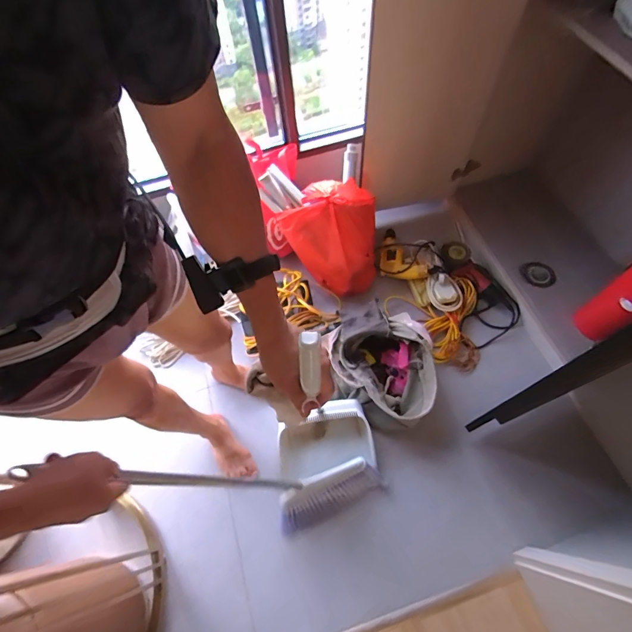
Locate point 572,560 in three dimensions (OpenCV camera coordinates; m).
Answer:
(0.547, 0.520, 0.784)

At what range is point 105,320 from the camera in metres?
0.440

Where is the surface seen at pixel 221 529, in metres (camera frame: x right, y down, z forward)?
(-0.261, 0.587, 1.012)

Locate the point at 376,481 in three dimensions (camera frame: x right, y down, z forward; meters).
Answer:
(0.171, 0.465, 1.033)

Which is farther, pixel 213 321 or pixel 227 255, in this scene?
pixel 213 321

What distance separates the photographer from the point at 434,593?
0.924m

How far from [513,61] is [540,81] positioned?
84 millimetres

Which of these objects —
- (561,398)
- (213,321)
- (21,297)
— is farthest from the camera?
(561,398)

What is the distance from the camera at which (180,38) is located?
0.851 feet

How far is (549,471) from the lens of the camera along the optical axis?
1060 mm

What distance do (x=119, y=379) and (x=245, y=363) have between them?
0.548m

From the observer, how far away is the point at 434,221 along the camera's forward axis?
1359mm

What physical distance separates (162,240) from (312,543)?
868 millimetres

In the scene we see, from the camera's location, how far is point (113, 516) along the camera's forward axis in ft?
3.292

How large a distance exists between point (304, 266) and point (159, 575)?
37.93 inches

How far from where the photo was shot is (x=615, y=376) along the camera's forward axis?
1.014 metres

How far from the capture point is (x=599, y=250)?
1.217 m

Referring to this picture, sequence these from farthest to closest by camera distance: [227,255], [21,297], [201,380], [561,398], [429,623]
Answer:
[201,380]
[561,398]
[429,623]
[227,255]
[21,297]

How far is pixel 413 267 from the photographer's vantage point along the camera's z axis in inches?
50.25

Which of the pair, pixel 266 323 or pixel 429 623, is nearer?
pixel 266 323

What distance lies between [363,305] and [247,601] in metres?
0.846

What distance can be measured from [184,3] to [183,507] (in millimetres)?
1114
